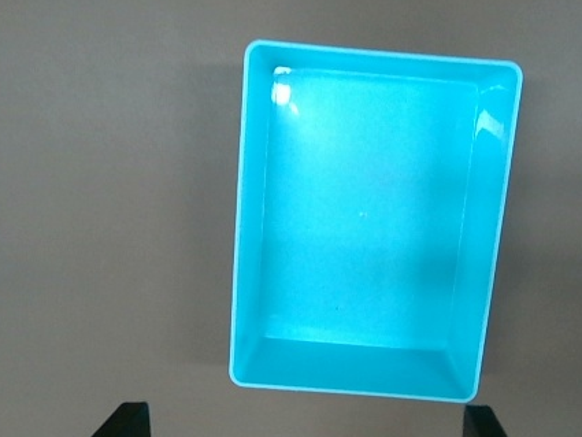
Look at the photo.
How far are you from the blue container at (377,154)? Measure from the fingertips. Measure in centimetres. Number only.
43.4
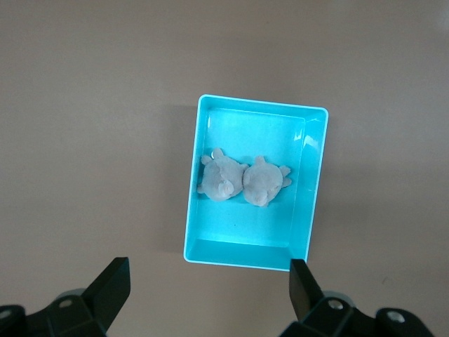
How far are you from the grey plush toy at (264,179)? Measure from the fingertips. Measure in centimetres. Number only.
39.1
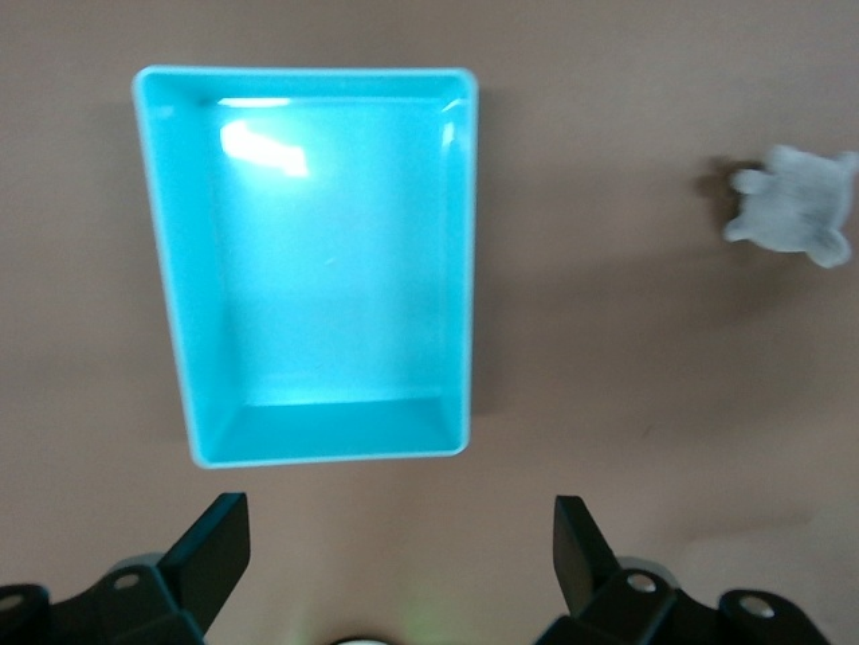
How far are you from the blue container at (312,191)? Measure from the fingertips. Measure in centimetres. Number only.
38.9
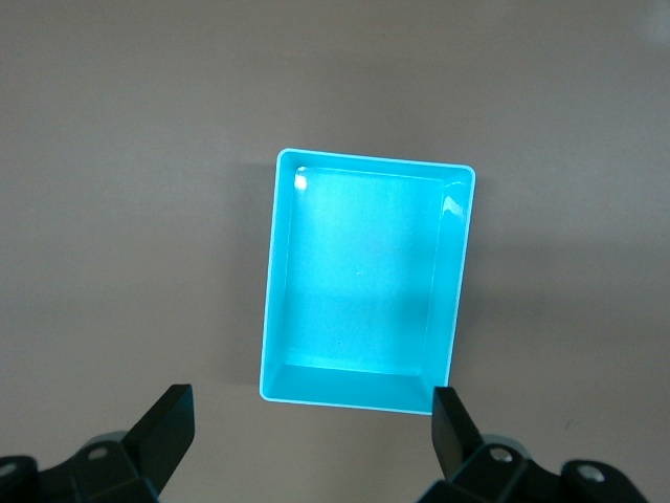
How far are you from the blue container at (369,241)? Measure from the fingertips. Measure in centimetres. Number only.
44.6
